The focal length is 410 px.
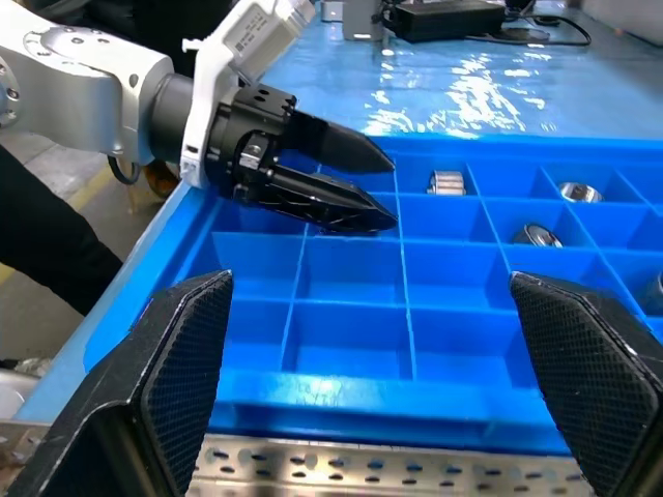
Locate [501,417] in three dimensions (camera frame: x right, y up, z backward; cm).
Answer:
(5.9, -5.5, -13.4)

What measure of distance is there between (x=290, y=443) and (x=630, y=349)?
0.379 ft

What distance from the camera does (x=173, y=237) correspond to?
0.687 feet

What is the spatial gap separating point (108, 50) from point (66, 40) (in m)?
0.019

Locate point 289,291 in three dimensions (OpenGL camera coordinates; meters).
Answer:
(-0.020, -0.024, -0.238)

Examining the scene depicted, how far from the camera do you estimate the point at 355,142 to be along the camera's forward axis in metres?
0.261

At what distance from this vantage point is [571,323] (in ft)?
0.253

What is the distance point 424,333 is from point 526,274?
0.357ft

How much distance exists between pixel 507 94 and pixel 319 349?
1.553 ft

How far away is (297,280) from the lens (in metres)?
0.208

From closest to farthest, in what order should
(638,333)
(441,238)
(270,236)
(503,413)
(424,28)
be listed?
(638,333) < (503,413) < (270,236) < (441,238) < (424,28)

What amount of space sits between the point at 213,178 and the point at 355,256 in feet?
0.295

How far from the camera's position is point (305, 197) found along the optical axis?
0.218 m

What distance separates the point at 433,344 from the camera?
20.2 cm

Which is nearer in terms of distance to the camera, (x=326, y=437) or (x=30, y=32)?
(x=326, y=437)

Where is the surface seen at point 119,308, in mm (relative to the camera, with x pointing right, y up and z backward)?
(-87, -25, -173)

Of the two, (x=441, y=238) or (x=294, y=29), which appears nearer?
(x=294, y=29)

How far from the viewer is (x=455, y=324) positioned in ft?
0.637

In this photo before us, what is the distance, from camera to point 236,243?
0.774ft

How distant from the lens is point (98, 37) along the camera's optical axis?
0.684 ft

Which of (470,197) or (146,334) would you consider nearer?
(146,334)

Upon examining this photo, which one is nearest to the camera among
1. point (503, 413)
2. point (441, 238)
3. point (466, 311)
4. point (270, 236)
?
point (503, 413)

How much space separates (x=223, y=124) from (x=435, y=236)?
155mm
